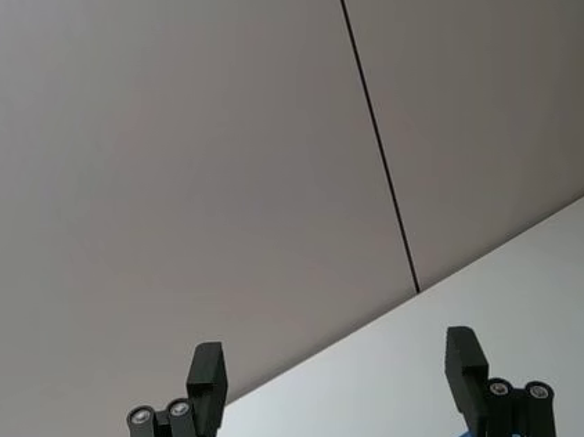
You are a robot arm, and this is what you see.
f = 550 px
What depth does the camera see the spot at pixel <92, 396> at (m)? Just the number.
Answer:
0.493
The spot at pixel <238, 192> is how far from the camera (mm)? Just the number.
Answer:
508
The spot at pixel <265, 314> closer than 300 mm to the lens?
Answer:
No.
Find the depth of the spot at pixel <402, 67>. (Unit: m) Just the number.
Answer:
0.551
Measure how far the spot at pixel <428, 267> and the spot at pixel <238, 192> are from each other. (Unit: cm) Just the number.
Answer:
24.9
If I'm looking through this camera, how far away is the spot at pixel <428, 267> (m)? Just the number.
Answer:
0.626
